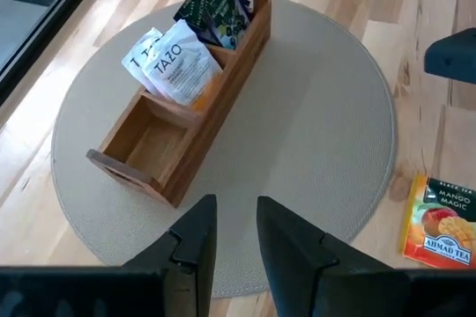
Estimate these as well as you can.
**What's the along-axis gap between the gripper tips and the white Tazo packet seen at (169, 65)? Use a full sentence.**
Ignoring sideways offset, the white Tazo packet seen at (169, 65) is ahead of the fingertips along the gripper's axis by 18.6 centimetres.

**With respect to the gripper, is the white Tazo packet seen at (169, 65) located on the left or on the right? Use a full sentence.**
To reach the white Tazo packet seen at (169, 65), the hand has to go left.

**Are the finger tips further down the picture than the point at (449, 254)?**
No.

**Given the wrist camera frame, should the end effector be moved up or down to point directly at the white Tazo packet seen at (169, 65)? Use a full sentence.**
As shown by the wrist cam, the gripper reaches the white Tazo packet seen at (169, 65) in aim by moving up.

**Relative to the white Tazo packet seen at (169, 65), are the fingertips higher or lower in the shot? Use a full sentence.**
In the shot, the fingertips appear lower than the white Tazo packet seen at (169, 65).

